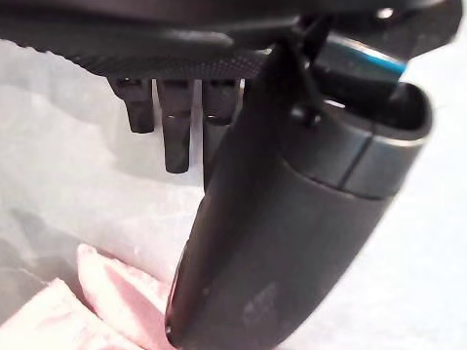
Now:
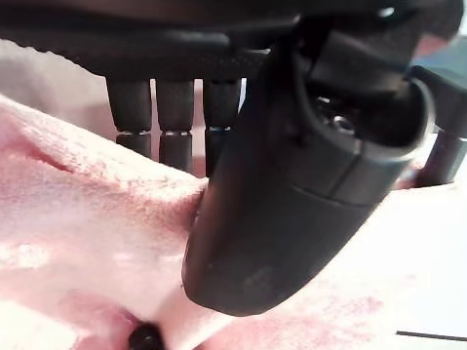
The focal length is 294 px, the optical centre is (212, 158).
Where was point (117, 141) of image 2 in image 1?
moved
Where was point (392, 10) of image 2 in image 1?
on the gripper
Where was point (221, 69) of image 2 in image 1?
on the gripper
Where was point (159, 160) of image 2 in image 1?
moved
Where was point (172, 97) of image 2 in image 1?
on the gripper
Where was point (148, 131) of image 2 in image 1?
moved
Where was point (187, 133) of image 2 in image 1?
on the gripper
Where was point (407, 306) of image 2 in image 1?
out of view
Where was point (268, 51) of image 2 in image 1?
on the gripper
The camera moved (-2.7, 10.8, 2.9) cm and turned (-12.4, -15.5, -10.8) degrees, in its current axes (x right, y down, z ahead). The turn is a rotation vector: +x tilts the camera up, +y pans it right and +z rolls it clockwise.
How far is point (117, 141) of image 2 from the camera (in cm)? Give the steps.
Same point in image 1: it moved, so can't triangulate
Depth by eye: about 5.0 cm
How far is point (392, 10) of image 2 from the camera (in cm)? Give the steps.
Same point in image 1: it moves with the camera, so can't triangulate
Depth by eye: about 5.0 cm
